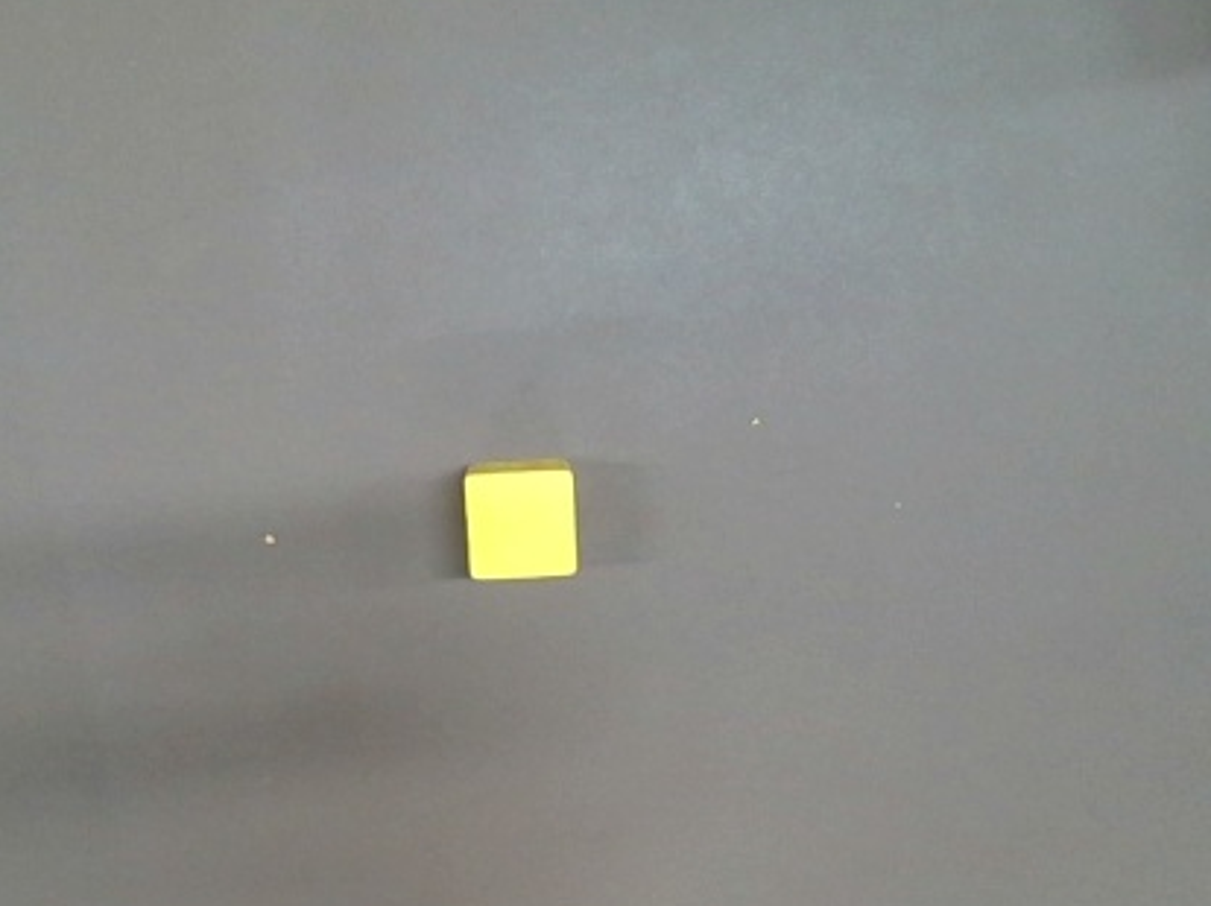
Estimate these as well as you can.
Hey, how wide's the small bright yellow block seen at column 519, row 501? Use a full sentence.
The real-world width of the small bright yellow block seen at column 519, row 501 is close to 50 millimeters.
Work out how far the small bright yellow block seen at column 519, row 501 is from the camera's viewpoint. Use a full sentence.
In this image, the depth of the small bright yellow block seen at column 519, row 501 is roughly 518 millimeters.
